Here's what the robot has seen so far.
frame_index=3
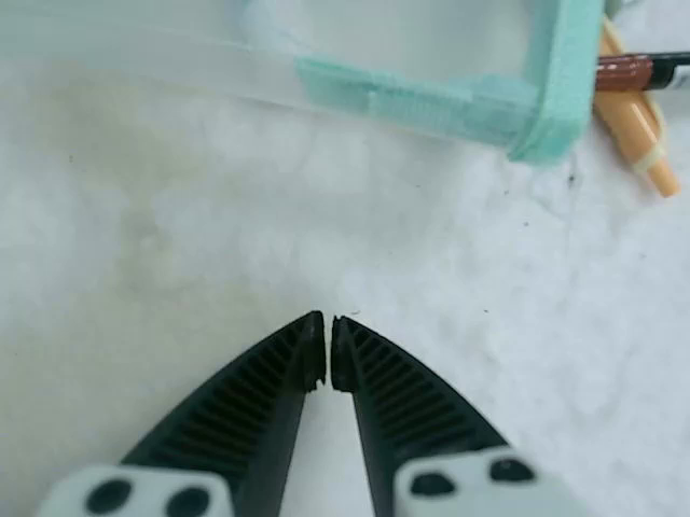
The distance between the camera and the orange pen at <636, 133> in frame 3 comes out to 14.1 cm.
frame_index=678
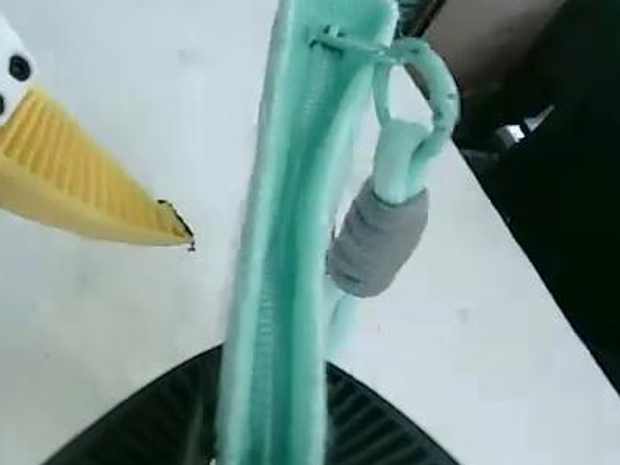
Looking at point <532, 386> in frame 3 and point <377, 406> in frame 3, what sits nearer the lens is point <377, 406> in frame 3.
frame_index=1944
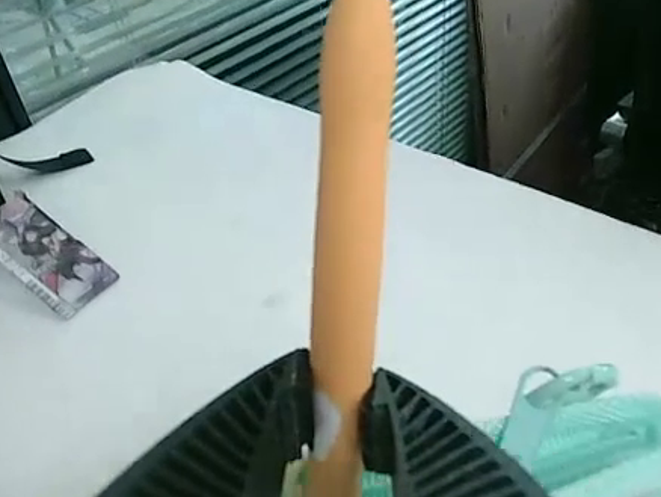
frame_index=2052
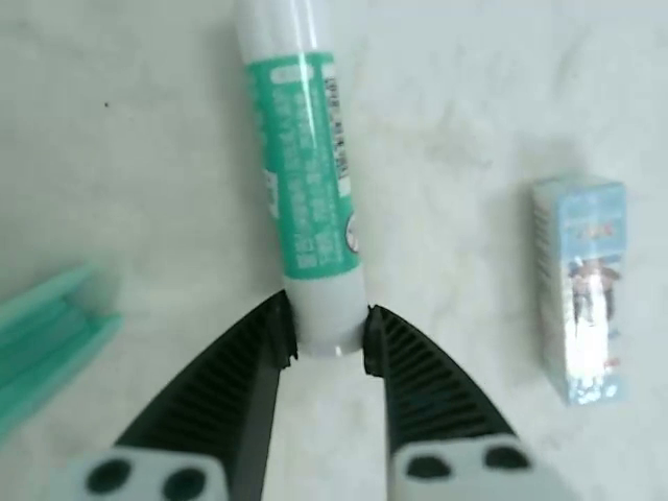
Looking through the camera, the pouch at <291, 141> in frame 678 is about 12.9 cm away.
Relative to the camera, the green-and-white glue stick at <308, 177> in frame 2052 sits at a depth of 11.1 cm.
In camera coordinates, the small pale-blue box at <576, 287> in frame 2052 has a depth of 11.6 cm.
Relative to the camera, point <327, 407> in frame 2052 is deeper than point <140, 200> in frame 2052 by 2.0 cm.
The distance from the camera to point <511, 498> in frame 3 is 7.2 cm.
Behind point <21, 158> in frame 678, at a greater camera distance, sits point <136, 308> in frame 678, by 18.6 cm.
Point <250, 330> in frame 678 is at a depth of 11.7 cm.
